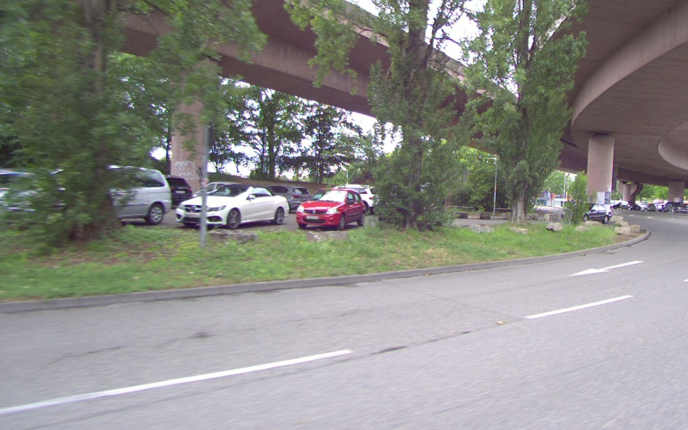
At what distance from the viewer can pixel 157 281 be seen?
7.52 metres

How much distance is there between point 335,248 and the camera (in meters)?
10.9

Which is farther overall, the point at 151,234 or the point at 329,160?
the point at 329,160

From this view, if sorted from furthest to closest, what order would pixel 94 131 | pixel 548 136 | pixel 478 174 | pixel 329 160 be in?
pixel 329 160 > pixel 478 174 > pixel 548 136 > pixel 94 131

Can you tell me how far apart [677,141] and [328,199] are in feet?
166

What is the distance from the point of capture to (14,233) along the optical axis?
378 inches

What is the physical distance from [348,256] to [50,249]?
5727mm

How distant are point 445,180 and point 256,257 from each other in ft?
25.4

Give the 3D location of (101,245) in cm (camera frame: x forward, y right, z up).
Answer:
(925, -477, -57)

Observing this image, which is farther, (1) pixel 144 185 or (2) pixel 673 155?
(2) pixel 673 155

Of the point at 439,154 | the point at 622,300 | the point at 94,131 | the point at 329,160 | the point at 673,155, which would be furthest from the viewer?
the point at 673,155

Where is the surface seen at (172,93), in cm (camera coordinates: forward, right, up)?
(866, -320, 221)

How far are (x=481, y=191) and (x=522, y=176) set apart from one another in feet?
50.4

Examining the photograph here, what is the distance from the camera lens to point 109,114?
7999mm

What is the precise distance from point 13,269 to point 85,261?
991 mm

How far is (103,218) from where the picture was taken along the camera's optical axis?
10.2 m

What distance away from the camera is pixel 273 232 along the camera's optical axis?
484 inches

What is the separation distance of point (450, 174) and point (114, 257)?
9.66 m

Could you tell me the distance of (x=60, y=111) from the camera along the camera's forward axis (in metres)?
8.90

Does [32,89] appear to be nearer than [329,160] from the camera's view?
Yes

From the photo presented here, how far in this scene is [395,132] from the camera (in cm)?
1448

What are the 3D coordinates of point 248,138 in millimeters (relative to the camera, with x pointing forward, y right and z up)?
(38168, -7901, 6201)

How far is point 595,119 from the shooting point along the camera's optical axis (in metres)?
34.3
